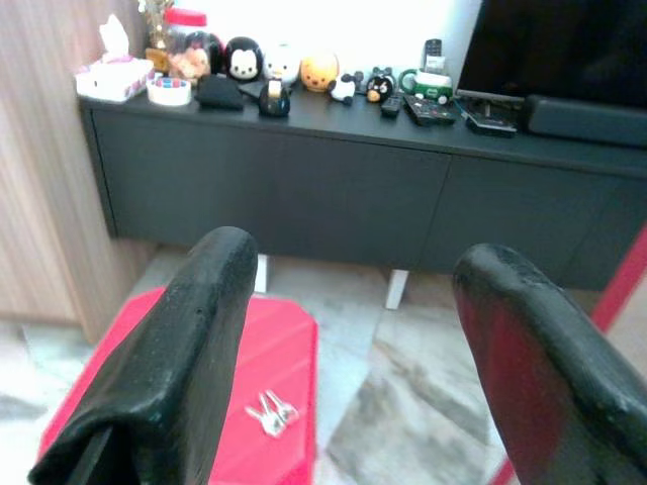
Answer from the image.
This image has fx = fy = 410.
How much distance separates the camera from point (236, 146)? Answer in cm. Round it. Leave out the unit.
87
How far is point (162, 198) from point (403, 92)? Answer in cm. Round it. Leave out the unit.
70
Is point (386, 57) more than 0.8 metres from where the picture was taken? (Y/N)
Y
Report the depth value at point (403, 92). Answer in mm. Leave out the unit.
1142
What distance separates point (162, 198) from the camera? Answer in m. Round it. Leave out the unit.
0.94
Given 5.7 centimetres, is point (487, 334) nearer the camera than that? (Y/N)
N
